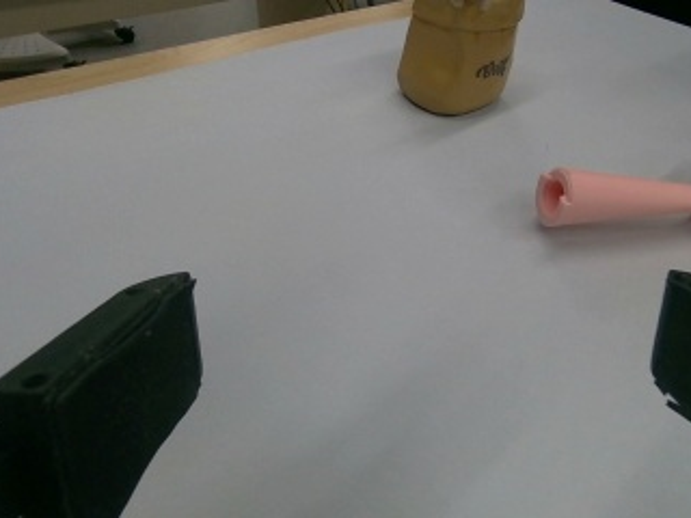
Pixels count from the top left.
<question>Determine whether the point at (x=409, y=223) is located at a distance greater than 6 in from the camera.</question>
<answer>yes</answer>
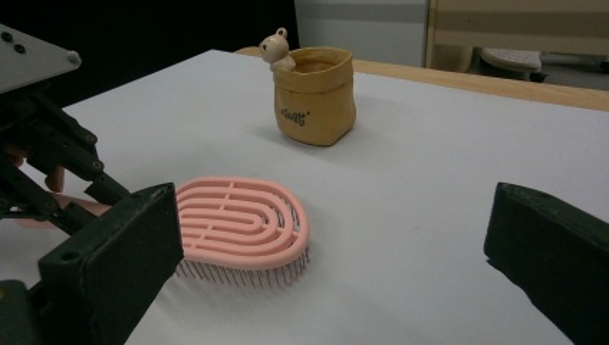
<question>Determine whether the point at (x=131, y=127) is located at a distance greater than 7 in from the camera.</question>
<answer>yes</answer>
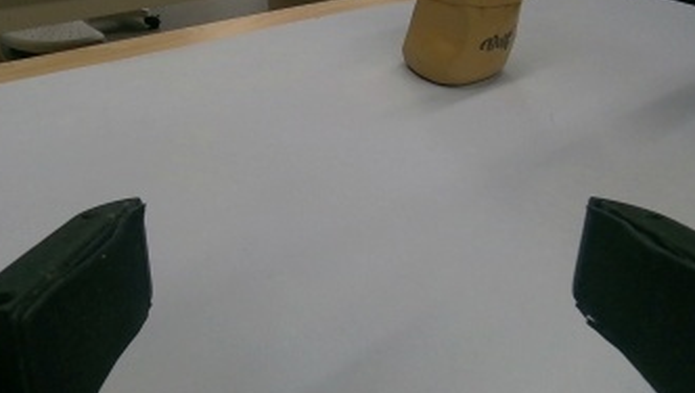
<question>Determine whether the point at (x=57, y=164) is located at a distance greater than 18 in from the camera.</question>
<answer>no</answer>
